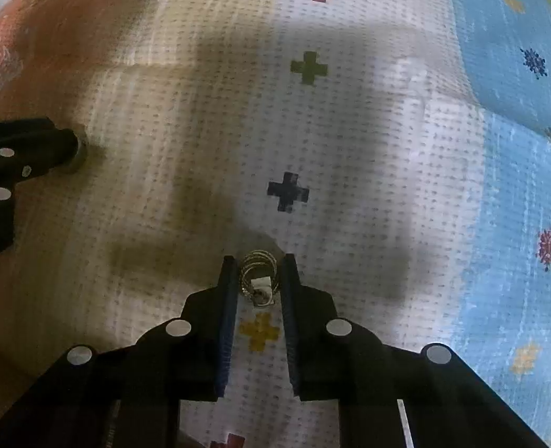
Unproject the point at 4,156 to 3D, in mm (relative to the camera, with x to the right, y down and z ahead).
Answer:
(-94, -21, 82)

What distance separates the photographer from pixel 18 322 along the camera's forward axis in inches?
4.50

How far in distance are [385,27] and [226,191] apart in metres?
0.115

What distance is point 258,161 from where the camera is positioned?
12.8 centimetres

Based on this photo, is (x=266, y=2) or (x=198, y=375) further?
(x=266, y=2)

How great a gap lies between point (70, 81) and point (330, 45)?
0.439 feet

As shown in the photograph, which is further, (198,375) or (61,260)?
(61,260)

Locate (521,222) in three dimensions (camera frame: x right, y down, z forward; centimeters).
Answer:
(11.7, 0.3, 12.2)

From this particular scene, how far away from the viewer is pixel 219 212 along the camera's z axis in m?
0.126

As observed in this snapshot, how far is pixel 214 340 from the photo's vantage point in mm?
76

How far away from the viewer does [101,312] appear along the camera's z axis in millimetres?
118

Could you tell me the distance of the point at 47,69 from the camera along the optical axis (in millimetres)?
133

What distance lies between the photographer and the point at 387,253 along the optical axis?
0.399 ft

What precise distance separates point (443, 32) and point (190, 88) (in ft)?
0.456

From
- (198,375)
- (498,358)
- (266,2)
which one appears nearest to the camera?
(198,375)

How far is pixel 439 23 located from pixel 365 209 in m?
0.120

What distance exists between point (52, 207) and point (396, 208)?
151mm

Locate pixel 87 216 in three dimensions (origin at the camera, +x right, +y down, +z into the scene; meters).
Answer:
(-0.081, -0.002, 0.124)

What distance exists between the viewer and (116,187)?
0.126m

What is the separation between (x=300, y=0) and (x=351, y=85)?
0.190 feet

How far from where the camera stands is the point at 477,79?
0.434 ft

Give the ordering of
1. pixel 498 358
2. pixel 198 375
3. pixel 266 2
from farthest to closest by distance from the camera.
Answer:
1. pixel 266 2
2. pixel 498 358
3. pixel 198 375

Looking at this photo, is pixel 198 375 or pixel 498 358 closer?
pixel 198 375
